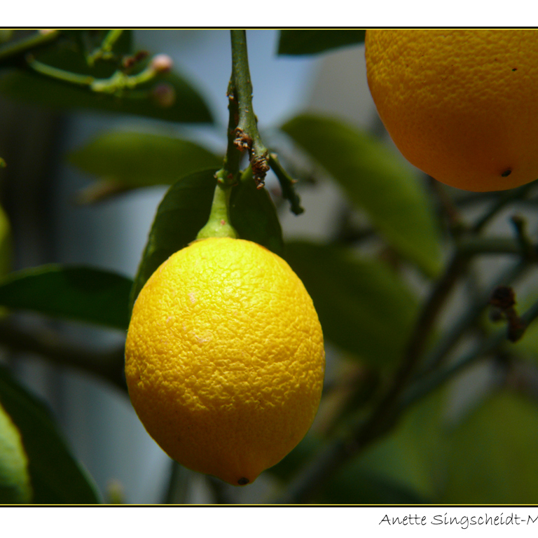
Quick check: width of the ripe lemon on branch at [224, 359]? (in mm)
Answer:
62
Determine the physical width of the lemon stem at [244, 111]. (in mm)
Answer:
6
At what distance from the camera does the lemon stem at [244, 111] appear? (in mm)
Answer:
252
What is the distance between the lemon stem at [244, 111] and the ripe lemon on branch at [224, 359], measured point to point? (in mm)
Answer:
67
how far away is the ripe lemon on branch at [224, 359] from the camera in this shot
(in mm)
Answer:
235
